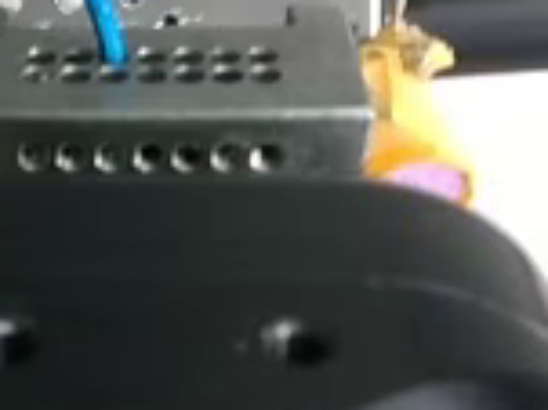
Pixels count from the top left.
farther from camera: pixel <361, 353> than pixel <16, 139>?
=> no
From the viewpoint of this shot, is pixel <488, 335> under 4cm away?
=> no
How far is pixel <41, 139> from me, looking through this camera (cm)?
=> roughly 11.9cm
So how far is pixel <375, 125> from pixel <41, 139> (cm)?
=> roughly 3.9cm
